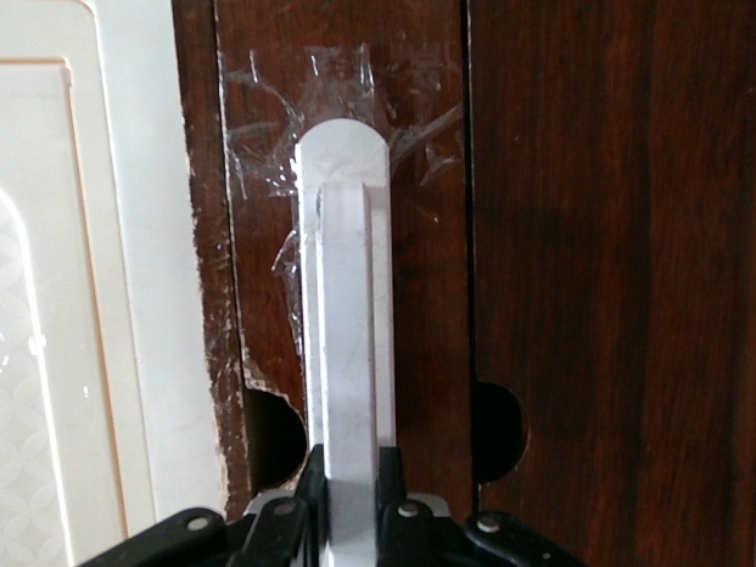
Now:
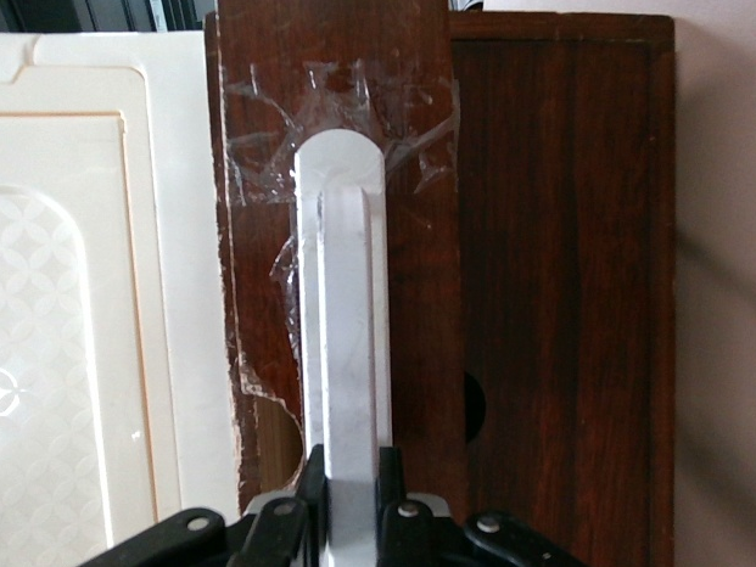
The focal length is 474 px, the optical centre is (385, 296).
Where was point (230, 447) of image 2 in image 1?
[216, 476]
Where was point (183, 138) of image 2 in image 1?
[146, 93]
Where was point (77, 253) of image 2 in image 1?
[19, 241]
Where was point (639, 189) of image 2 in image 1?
[732, 156]
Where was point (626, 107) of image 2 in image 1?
[721, 47]
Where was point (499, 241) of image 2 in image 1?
[550, 224]
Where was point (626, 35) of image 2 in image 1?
out of view
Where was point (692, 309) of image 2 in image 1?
out of view
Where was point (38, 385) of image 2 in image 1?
out of view
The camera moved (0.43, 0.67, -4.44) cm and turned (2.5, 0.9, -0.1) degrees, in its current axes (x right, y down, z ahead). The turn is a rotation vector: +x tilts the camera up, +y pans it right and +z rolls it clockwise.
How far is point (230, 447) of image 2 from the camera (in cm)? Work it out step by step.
Same point in image 1: (216, 476)
Lens distortion: small
Without the rotation = (216, 476) rotated by (-2.5, -0.9, 0.1) degrees = (204, 501)
Disparity in y = 501 - 447 = 54 px
Pixels from centre = 501 - 296 = 205 px
Depth = (focal length · move down - pixels from centre · move ahead) / disparity = (474 · 0.67 - 205 · (-4.44)) / 54 = (317.58 - (-910.2)) / 54 = 1227.78 / 54 = 22.7 cm
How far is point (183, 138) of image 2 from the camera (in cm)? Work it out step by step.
Same point in image 1: (146, 93)
Lens distortion: small
Without the rotation = (146, 93) rotated by (-2.5, -0.9, 0.1) degrees = (141, 115)
Disparity in x = 141 - 183 = -42 px
Pixels from centre = 141 - 385 = -244 px
Depth = (focal length · move right - pixels from centre · move ahead) / disparity = (474 · 0.43 - (-244) · (-4.44)) / (-42) = (203.82 - 1083.36) / (-42) = -879.54 / (-42) = 20.9 cm
